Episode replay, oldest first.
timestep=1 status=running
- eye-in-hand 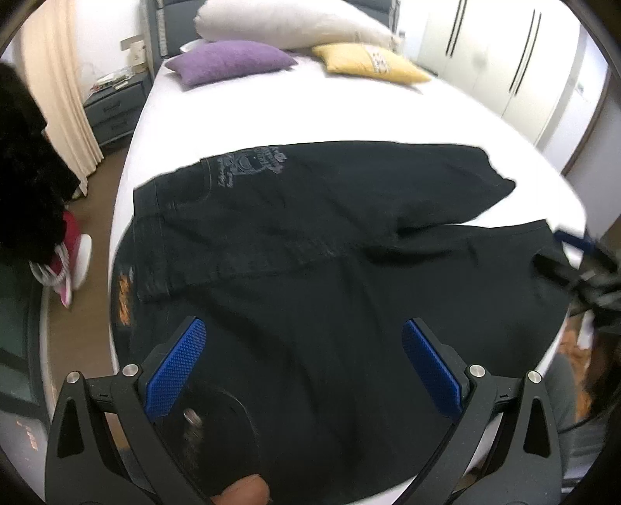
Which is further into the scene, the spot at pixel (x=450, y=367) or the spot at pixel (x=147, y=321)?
The spot at pixel (x=147, y=321)
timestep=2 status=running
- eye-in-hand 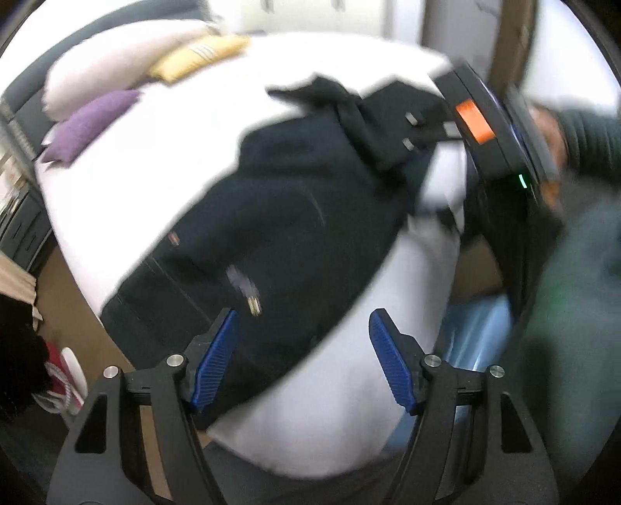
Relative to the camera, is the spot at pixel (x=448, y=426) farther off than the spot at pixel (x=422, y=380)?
No
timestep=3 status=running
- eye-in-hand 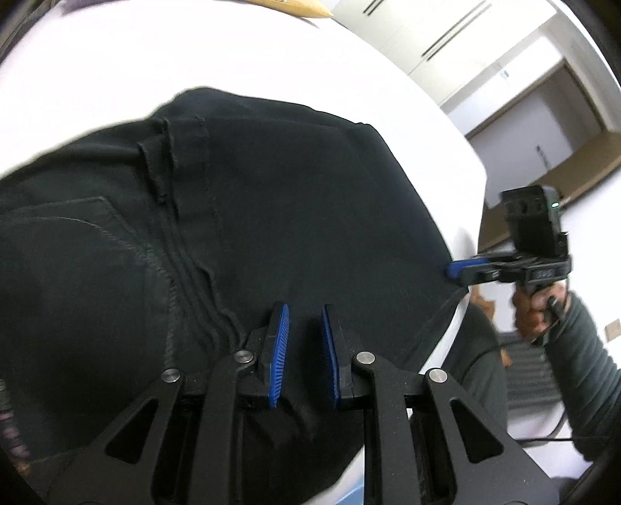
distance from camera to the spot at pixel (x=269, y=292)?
Approximately 16.5cm
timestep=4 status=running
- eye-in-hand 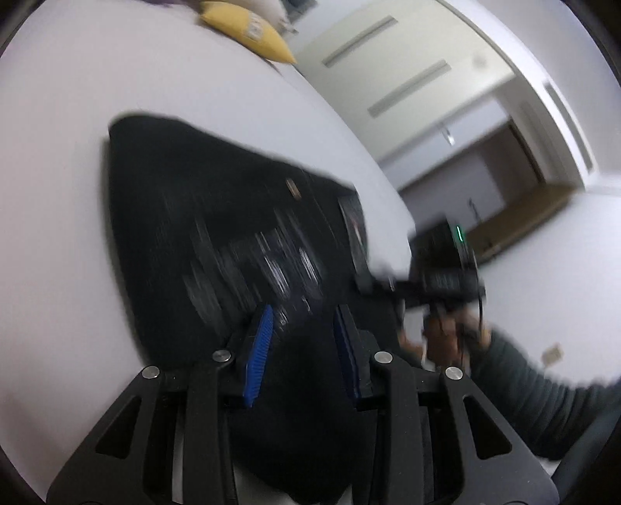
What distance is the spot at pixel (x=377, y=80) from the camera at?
Approximately 194.6cm
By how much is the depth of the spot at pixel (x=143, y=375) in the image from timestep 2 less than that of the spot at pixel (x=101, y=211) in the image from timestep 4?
4.2cm
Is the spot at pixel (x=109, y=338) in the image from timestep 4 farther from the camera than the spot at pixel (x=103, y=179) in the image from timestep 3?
No
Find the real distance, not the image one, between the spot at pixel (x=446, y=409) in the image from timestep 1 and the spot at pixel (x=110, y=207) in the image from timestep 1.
Approximately 156.9cm
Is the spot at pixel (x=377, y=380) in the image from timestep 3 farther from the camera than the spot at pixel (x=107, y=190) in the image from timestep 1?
No
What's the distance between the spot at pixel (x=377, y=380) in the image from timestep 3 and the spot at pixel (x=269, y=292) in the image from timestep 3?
Approximately 10.5cm
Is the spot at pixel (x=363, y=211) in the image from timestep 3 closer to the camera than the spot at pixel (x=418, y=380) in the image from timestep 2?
No
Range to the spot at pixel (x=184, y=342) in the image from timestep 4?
Approximately 9.1cm
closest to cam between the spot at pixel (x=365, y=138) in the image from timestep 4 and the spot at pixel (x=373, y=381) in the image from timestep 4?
The spot at pixel (x=373, y=381) in the image from timestep 4
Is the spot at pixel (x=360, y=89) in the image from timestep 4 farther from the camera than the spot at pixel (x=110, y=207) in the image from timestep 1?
Yes
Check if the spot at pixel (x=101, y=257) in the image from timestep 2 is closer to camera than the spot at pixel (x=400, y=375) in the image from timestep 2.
No
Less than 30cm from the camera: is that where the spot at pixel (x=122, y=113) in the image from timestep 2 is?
No
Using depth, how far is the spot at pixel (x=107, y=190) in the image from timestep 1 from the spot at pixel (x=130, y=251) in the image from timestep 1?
Approximately 140.7cm
